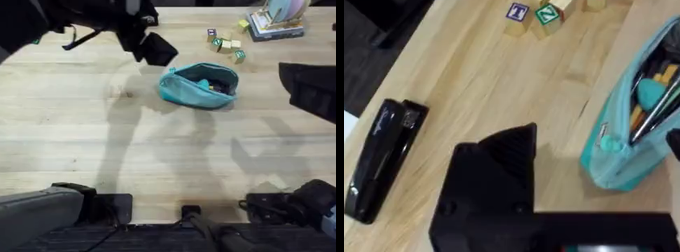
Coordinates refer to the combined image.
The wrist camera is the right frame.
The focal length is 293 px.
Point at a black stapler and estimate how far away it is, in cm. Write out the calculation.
Location: (382, 158)
Edge pixels: (362, 149), (399, 167)
Size in pixels = sqrt((399 - 362)**2 + (167 - 149)**2) = 41 px
Real size ~ 6.1 cm
Distance from the camera = focal length * real size / size in pixels = 293 * 6.1 / 41 = 43.6 cm
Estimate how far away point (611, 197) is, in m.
0.38
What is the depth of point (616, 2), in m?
0.46
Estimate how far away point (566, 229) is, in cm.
10.4
